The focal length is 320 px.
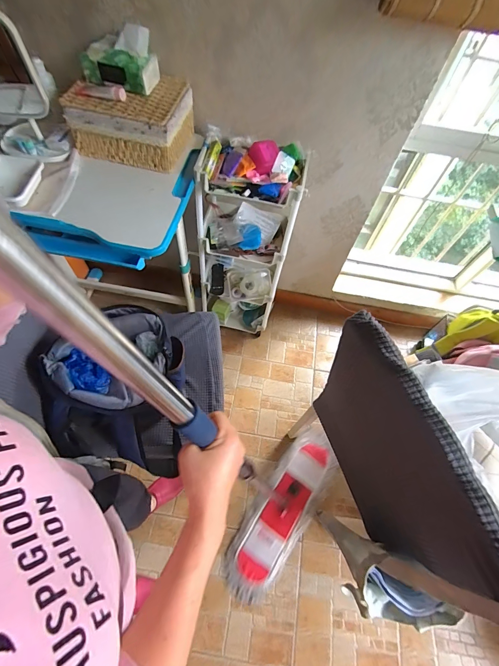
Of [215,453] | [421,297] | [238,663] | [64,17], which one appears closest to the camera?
[215,453]

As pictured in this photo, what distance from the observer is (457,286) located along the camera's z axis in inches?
57.78

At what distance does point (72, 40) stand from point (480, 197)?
1.492 metres

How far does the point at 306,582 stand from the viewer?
3.569 feet

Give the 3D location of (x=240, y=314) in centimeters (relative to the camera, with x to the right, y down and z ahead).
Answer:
(-4.1, -8.9, 149.1)

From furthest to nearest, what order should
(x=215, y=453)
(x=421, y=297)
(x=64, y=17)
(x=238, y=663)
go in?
(x=421, y=297)
(x=238, y=663)
(x=64, y=17)
(x=215, y=453)

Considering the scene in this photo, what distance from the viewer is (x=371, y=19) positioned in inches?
27.58

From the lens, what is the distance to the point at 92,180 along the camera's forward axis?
0.814m

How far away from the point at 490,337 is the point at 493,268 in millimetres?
688

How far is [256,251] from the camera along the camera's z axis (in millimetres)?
1074

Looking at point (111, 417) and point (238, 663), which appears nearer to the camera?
point (111, 417)

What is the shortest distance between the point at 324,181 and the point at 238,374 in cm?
82.6

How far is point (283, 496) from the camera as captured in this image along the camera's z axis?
1144 millimetres

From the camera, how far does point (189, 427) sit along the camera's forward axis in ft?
1.034

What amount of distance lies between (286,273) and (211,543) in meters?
1.191

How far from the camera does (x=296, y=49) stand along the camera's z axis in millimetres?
805

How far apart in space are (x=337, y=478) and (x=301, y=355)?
0.534m

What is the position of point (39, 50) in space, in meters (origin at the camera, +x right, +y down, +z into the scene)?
(-0.547, -0.736, 0.827)

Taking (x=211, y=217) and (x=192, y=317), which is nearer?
(x=192, y=317)

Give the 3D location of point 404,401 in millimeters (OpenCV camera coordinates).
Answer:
(361, 160, 737)

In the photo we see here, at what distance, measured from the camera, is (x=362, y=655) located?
0.990 meters

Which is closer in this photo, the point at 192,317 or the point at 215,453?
the point at 215,453

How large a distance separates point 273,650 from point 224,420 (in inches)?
41.50
